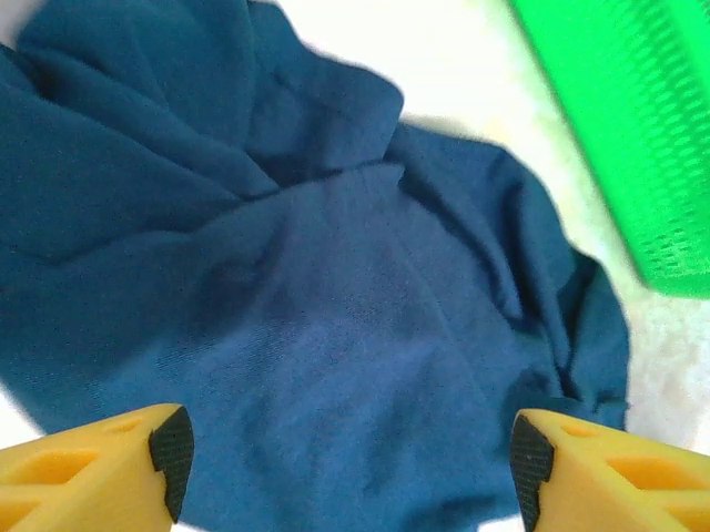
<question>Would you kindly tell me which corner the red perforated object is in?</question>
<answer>It's green, top right corner</answer>
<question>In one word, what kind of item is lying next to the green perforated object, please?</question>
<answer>Cloth</answer>
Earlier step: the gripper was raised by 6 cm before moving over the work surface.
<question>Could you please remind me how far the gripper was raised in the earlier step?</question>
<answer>6 cm</answer>
<question>Report the depth value at the navy cloth at <312, 300>.</question>
<answer>6.5 inches.</answer>
<question>Pixel <298, 447> is it farther from camera than pixel <579, 428>?</question>
<answer>Yes.</answer>
<question>How far back from the lens is pixel <372, 45>?</question>
<answer>9.6 inches.</answer>
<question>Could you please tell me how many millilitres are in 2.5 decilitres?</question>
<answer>There are 250 millilitres in 2.5 decilitres.</answer>
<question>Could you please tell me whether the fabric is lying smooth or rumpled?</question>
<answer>Rumpled, with creases</answer>
